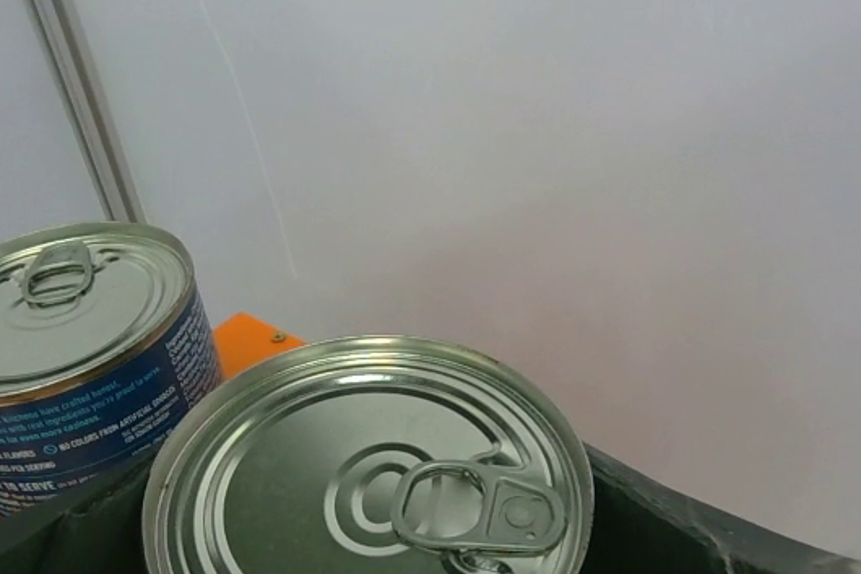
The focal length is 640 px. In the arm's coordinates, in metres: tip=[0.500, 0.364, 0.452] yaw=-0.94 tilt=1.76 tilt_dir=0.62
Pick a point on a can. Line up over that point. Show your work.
Can: pixel (367, 519)
Where the gripper would land: (368, 452)
Error right in the image: about 0.002 m
Error up in the image: about -0.035 m
Image right, in the arm's axes = (cos(yaw), sin(yaw)) = (cos(-0.94), sin(-0.94)) = (0.590, -0.808)
Image up, in the arm's axes = (-sin(yaw), cos(yaw)) = (0.808, 0.590)
Move = error right * image right + error up * image up = 0.002 * (0.590, -0.808) + (-0.035) * (0.808, 0.590) = (-0.027, -0.022) m
New position = tip + move = (0.500, 0.364) + (-0.027, -0.022) = (0.473, 0.342) m
Distance to move = sqrt((-0.027)^2 + (-0.022)^2) = 0.035 m
Lined up before moving (within 0.02 m)? 0.035 >= 0.02, so no
